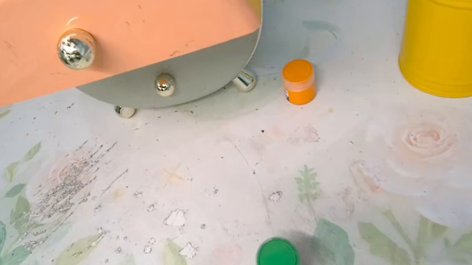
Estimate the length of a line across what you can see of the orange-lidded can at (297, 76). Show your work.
True size: about 4.5 cm
Edge pixels: (296, 60), (301, 104)
Size in the image = sqrt((301 - 296)^2 + (104 - 60)^2) = 44 px
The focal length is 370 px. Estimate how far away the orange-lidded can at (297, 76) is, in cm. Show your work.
Distance from the camera = focal length * true size / size in the image = 370 * 4.5 / 44 = 37.8 cm
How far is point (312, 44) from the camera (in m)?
0.455
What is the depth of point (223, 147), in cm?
40.5
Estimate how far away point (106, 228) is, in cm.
39.0
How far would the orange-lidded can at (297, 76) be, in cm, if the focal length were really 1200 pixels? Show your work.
Distance from the camera = focal length * true size / size in the image = 1200 * 4.5 / 44 = 122.7 cm
